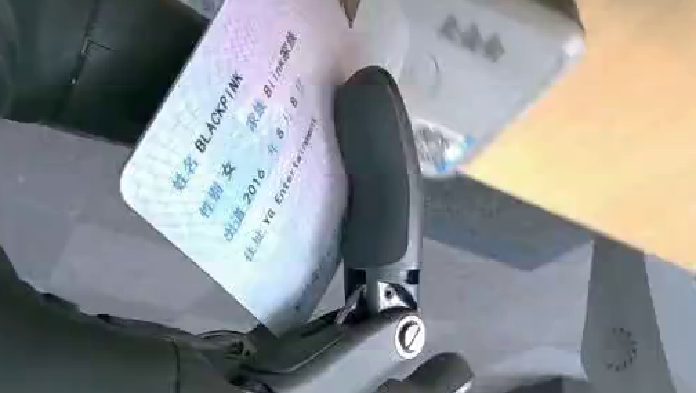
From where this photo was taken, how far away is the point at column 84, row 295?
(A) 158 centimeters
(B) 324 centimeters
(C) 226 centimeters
(C)
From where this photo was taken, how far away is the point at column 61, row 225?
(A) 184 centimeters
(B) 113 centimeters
(A)
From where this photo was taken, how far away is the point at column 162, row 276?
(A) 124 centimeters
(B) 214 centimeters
(B)
